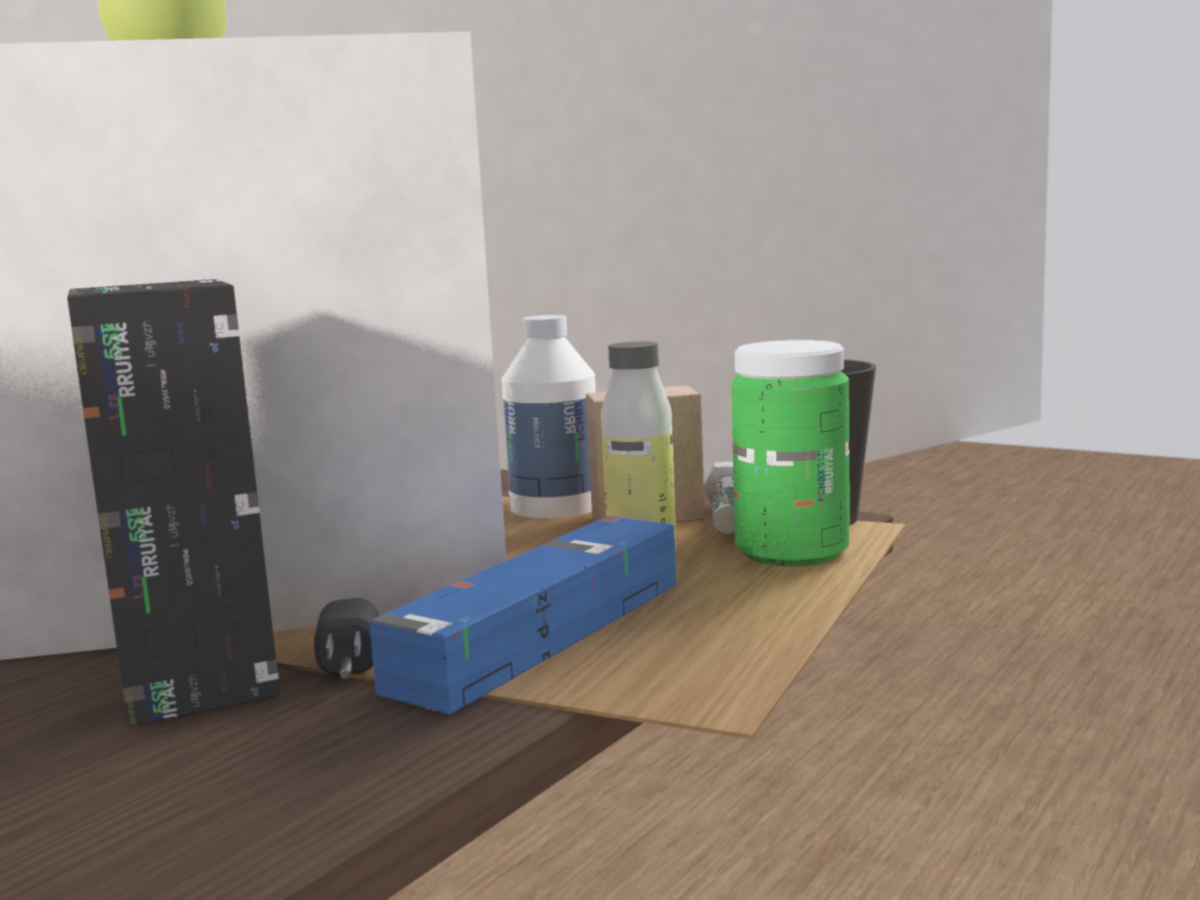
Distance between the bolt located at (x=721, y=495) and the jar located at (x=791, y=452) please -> Just about 0.10 m.
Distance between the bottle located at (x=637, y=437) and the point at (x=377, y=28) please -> Just about 3.02 m.
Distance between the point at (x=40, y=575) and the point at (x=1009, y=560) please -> Just about 3.28 m.
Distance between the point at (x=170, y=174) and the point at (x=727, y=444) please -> Just about 3.89 m.
